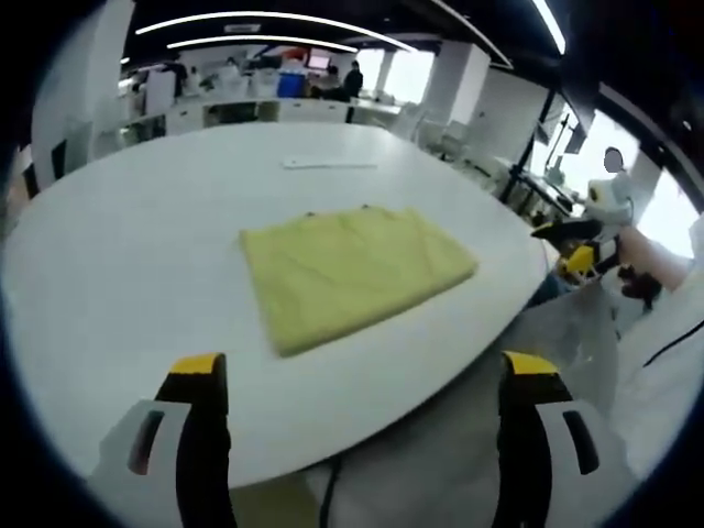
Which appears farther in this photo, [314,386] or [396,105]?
[396,105]

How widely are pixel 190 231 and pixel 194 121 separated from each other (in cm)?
213.5

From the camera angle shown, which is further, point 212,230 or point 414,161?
point 414,161

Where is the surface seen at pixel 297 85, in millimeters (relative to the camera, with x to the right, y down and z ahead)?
(-671, -1823, 1886)

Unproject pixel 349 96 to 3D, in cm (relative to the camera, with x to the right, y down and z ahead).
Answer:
(-14.8, -195.9, 231.9)

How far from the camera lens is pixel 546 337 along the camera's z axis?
0.27 metres

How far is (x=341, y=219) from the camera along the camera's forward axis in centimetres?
41.8

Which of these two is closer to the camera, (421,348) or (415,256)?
(421,348)

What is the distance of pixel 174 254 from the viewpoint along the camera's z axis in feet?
0.89

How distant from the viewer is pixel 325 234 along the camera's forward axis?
1.214 ft

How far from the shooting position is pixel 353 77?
3725 mm

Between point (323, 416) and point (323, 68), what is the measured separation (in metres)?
5.83

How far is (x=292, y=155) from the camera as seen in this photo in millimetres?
628

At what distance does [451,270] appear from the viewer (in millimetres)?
367

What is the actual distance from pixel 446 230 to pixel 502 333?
25.8cm

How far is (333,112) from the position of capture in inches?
87.02

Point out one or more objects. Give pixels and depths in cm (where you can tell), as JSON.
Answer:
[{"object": "white table", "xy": [143, 253]}, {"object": "yellow garment", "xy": [352, 275], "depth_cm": 31.8}]

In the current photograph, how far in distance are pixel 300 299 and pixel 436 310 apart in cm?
18.6
